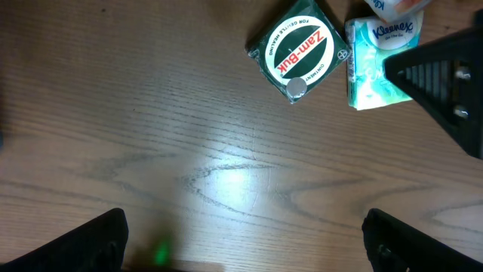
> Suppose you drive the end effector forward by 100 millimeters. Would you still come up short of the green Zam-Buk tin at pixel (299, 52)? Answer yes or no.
yes
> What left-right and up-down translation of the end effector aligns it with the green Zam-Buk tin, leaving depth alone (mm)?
right by 45 millimeters, up by 46 millimeters
